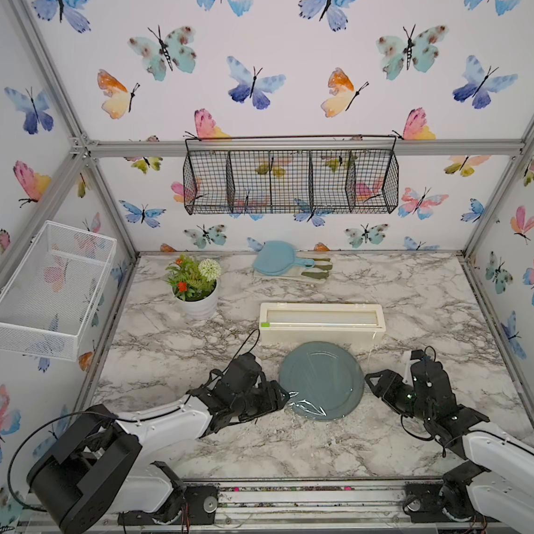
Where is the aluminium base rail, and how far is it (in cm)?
(276, 503), 76.7 cm
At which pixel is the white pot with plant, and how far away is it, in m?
(194, 285), 0.949 m
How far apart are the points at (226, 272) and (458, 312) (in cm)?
74.4
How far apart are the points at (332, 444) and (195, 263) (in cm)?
59.5
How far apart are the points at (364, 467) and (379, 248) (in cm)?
73.7
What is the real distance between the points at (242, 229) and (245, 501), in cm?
79.2
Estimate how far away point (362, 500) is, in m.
0.766
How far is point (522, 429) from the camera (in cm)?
85.8
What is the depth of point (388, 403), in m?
0.779
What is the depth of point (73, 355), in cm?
67.7
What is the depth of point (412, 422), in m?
0.870
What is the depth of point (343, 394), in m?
0.904
